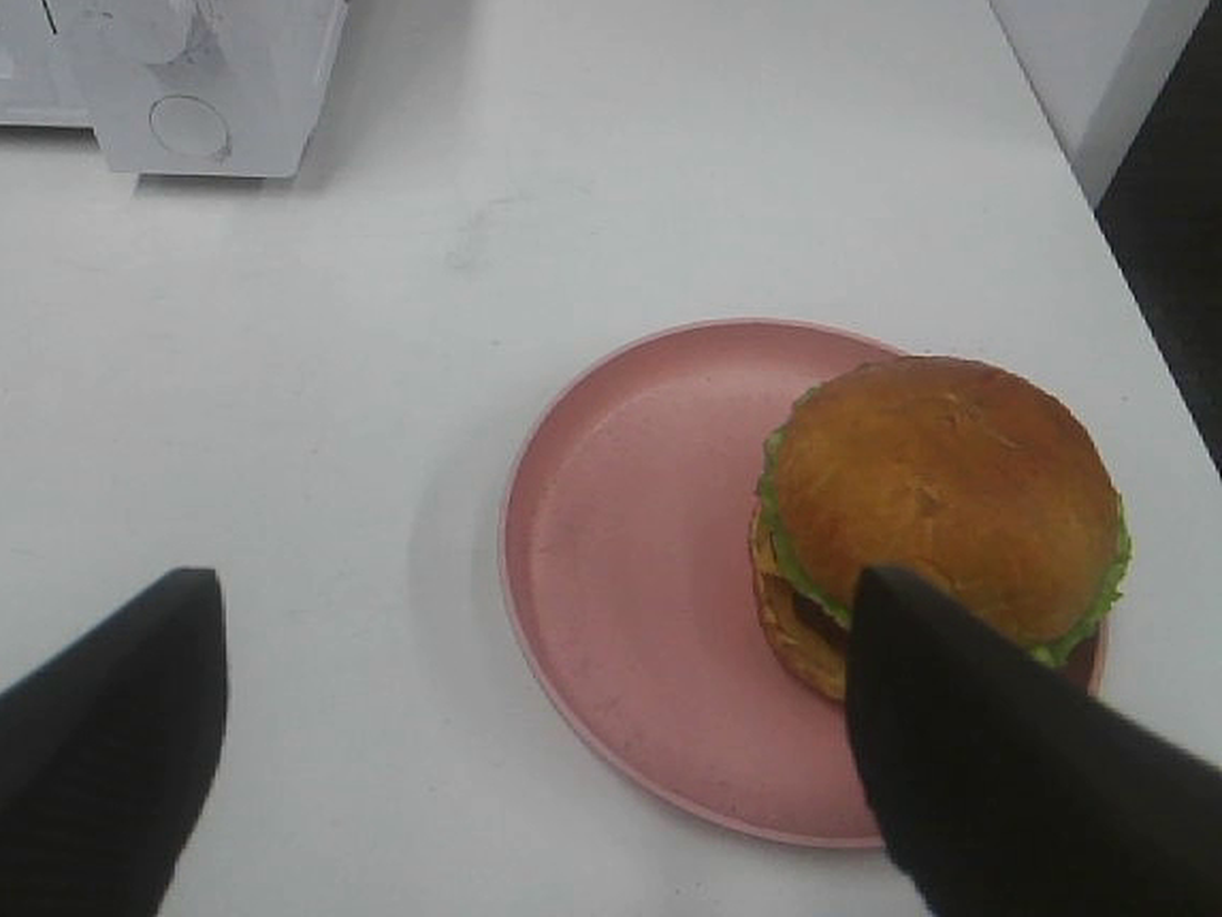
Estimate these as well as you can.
the move from the pink plate at (628, 574) to the round button at (190, 129) in camera left/right, up/down, forward/back?
(A) left: 194 mm, up: 185 mm and forward: 115 mm
(B) left: 194 mm, down: 185 mm and forward: 115 mm
(C) right: 194 mm, up: 185 mm and forward: 115 mm
(D) right: 194 mm, down: 185 mm and forward: 115 mm

(A)

Going by the photo, to move the pink plate at (628, 574) to where the burger is, would you go right or left?
(A) right
(B) left

(A)

To get to the burger, does the round button need to travel up or down in the frame?
(A) up
(B) down

(B)

In the robot's view, is the round button narrower than 20 mm?
(A) Yes
(B) No

(B)

